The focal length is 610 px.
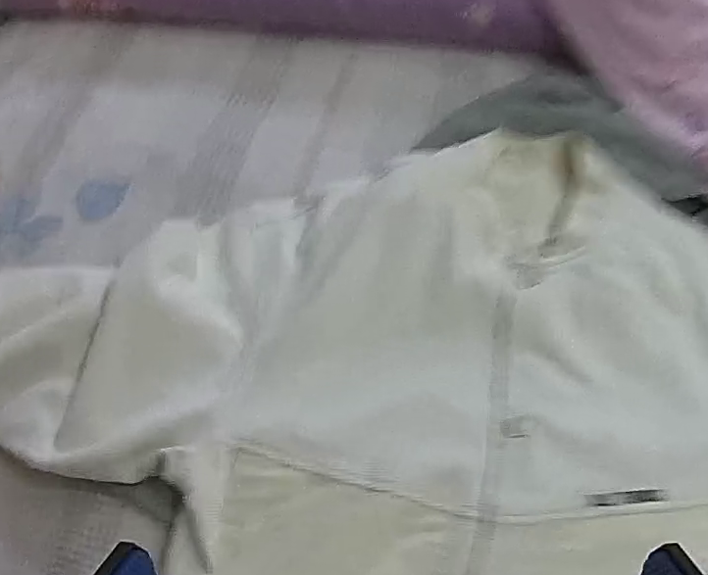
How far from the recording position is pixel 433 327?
0.53 meters

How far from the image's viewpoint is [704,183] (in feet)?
1.87

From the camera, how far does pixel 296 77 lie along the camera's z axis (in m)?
0.70

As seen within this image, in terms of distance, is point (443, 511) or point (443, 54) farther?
point (443, 54)

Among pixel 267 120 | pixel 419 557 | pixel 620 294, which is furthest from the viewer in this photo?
pixel 267 120

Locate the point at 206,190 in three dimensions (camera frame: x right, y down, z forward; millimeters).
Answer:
(-156, -106, 629)

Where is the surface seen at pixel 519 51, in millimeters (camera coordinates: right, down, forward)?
(195, -296, 686)

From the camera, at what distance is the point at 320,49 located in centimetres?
72.6

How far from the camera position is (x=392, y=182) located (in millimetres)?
587

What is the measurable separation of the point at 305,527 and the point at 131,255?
321 mm

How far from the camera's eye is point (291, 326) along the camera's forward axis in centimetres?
54.4

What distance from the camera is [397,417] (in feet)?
1.65

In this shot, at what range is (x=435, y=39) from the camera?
0.70m

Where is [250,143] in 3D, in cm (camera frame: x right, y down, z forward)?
(-11.5, -16.2, 65.7)

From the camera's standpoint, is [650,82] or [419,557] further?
[650,82]

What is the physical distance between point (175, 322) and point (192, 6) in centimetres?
44.9

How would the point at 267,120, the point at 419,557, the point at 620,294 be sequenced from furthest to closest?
1. the point at 267,120
2. the point at 620,294
3. the point at 419,557

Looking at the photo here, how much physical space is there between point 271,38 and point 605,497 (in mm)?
661

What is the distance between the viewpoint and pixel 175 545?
0.46 m

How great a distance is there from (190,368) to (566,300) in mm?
349

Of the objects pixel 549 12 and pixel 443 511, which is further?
pixel 549 12

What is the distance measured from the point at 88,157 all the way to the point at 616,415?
2.077 ft

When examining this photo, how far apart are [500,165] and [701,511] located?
15.33 inches
